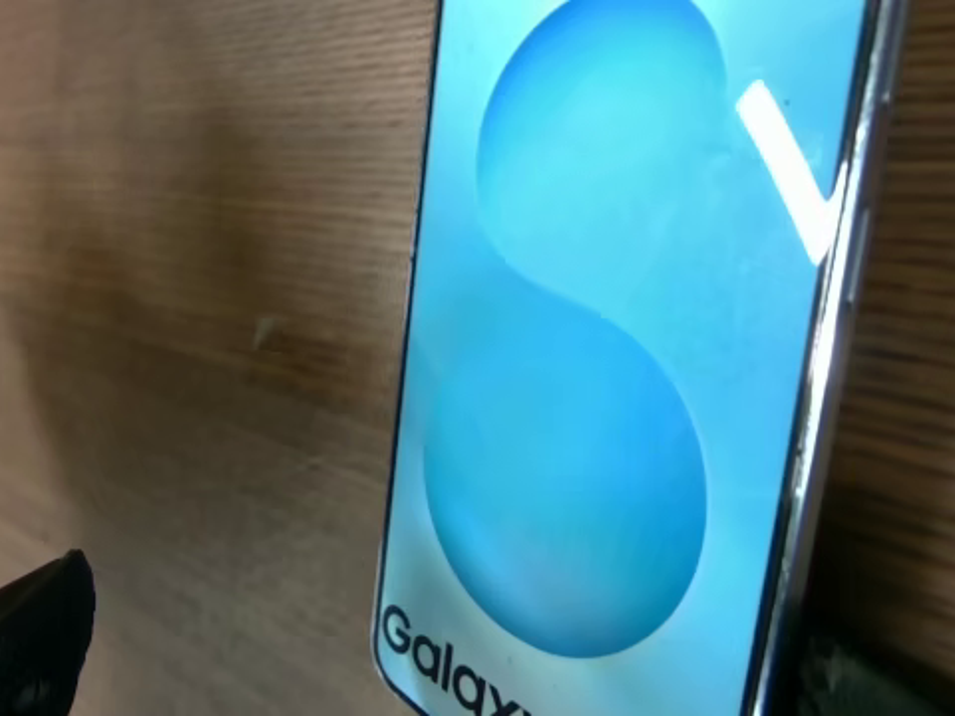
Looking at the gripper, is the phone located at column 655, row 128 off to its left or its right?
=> right
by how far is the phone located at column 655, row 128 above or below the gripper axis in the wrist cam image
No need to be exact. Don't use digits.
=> up by six centimetres
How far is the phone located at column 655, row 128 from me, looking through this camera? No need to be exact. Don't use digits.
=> eight centimetres
